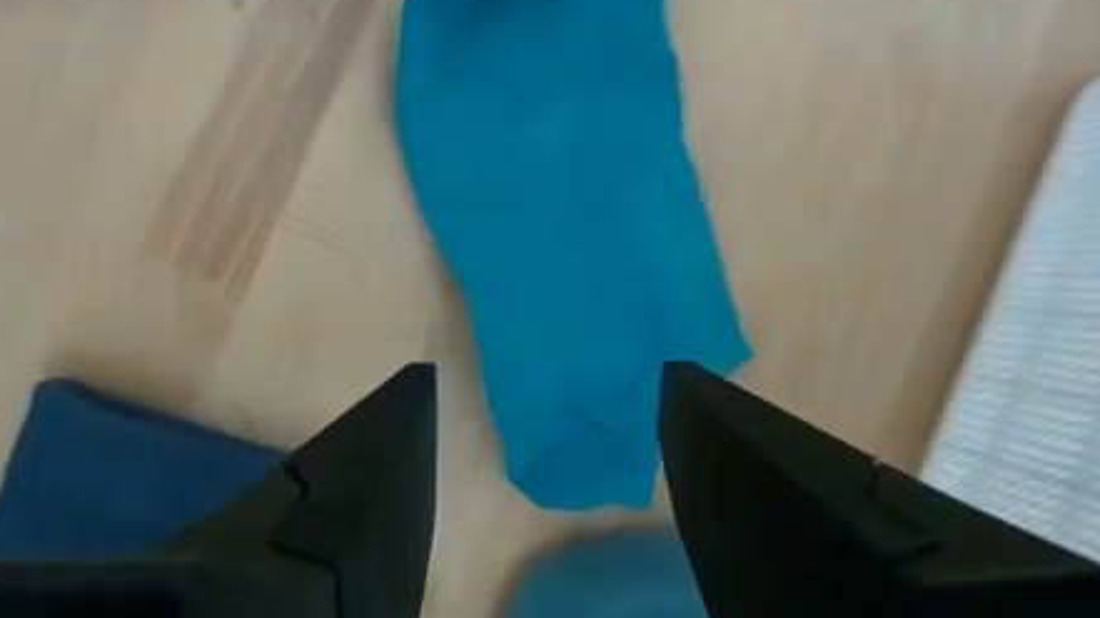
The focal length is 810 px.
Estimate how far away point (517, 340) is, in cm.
20.4
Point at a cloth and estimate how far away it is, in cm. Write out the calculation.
Location: (540, 73)
Edge pixels: (424, 212), (688, 156)
Size in pixels = √((688 - 424)² + (212 - 156)²) = 270 px
Actual size ≈ 7.3 cm
Distance from the camera = focal length × actual size / size in pixels = 810 × 7.3 / 270 = 21.9 cm
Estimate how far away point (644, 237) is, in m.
0.215
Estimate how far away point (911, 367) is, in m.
0.240
